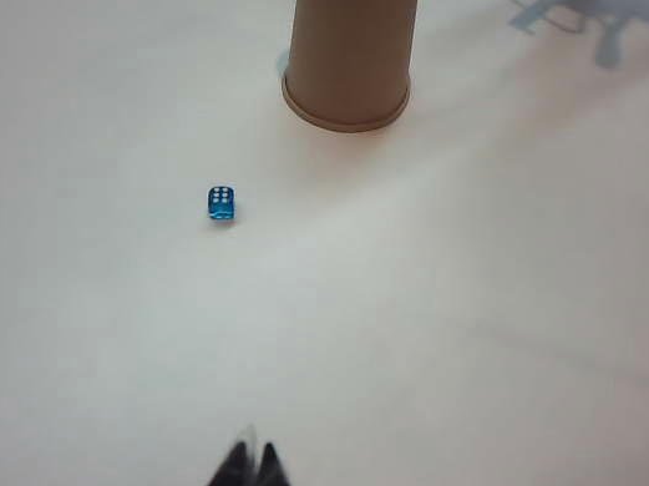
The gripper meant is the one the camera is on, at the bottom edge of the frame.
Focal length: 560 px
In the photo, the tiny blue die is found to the left of the gripper.
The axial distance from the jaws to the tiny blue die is 17.3 centimeters.
